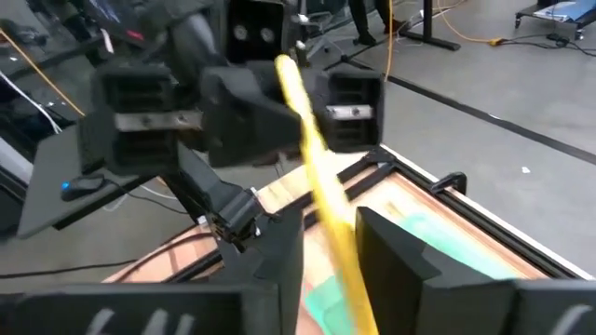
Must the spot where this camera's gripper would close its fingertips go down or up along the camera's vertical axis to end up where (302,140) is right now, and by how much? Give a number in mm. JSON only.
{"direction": "up", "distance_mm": 32}

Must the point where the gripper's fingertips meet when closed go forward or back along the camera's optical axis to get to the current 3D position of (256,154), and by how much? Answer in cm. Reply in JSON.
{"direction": "forward", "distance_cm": 5.5}

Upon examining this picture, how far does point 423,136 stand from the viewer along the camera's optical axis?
2.064 m

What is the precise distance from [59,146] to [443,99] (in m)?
2.380

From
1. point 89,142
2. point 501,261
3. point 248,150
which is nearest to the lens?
point 248,150

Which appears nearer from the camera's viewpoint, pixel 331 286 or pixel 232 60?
pixel 232 60

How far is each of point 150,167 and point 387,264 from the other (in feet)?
0.534

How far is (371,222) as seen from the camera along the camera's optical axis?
0.295ft

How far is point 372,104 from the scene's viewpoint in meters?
0.257

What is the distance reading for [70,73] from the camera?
9.519 ft

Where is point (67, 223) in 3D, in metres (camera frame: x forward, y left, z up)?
(0.835, 0.661, -0.157)

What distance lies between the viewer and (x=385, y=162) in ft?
2.326

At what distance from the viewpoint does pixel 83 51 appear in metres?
2.856

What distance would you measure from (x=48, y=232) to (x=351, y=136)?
2860 millimetres

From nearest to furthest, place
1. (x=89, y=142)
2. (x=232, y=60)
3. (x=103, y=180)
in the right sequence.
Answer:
(x=232, y=60), (x=103, y=180), (x=89, y=142)

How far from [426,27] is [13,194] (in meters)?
3.805

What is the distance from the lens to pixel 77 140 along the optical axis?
111.3cm

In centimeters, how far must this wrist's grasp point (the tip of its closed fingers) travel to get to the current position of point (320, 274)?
48.8

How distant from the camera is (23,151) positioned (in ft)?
8.739

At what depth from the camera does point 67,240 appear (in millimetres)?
2129

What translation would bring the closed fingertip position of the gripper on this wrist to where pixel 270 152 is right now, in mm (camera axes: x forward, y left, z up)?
(49, 28, 27)

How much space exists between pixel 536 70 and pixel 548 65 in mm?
112

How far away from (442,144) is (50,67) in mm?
3463

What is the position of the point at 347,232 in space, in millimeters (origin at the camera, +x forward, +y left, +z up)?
(103, -15, -22)

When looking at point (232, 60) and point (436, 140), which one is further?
point (436, 140)

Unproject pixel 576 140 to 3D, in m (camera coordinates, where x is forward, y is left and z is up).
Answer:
(1.705, -1.558, 0.157)
